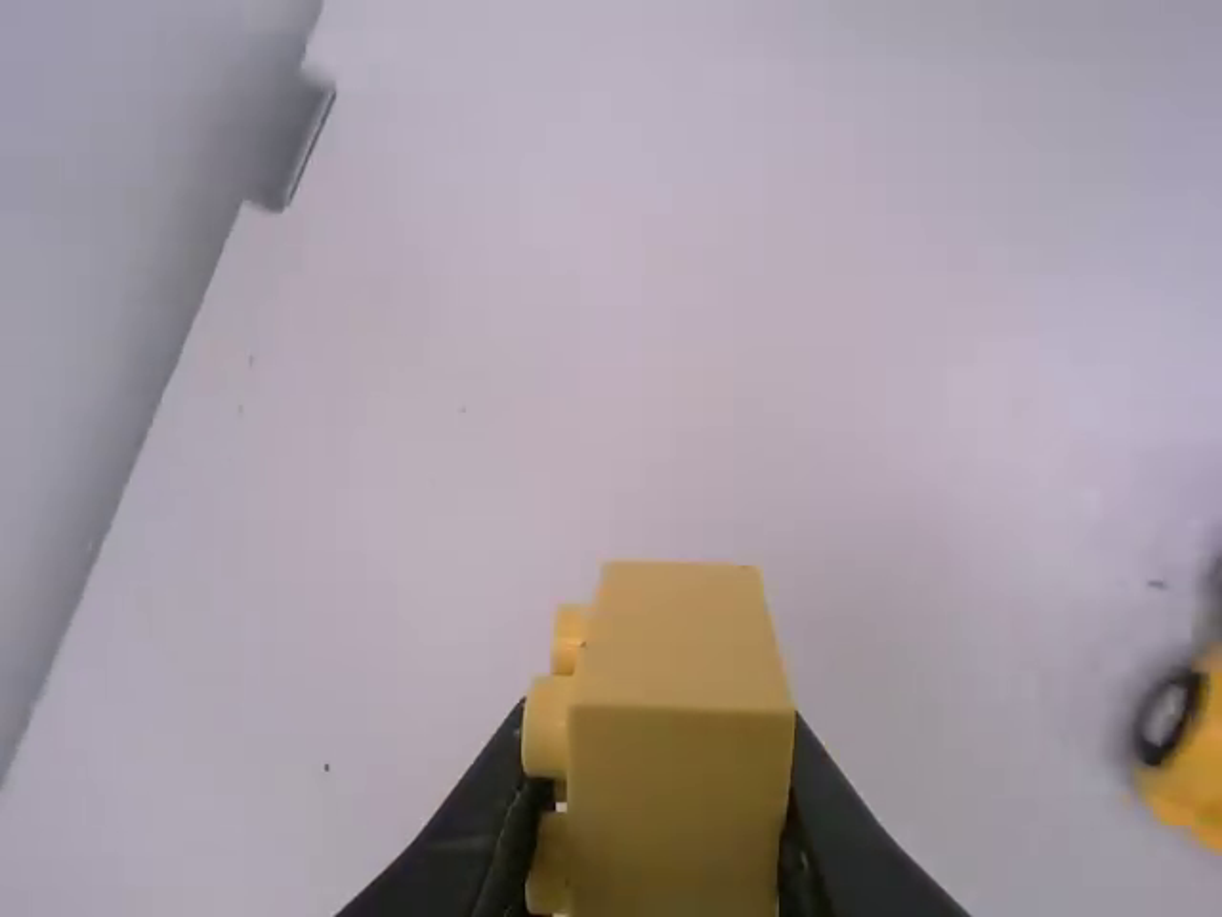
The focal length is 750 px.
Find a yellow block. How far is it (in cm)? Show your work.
Location: (659, 721)
Opposite edges: (524, 740), (791, 740)
Span in pixels = 791 - 524 = 267 px
Actual span ~ 2.6 cm
Distance = focal length * actual span / span in pixels = 750 * 2.6 / 267 = 7.3 cm
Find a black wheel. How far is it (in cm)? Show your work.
Location: (1169, 707)
Opposite edges: (1141, 762), (1188, 668)
Span in pixels = sqrt((1188 - 1141)**2 + (762 - 668)**2) = 105 px
Actual span ~ 2.7 cm
Distance = focal length * actual span / span in pixels = 750 * 2.7 / 105 = 19.3 cm
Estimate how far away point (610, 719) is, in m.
0.067
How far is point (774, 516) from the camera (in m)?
0.246
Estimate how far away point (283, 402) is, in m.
0.335
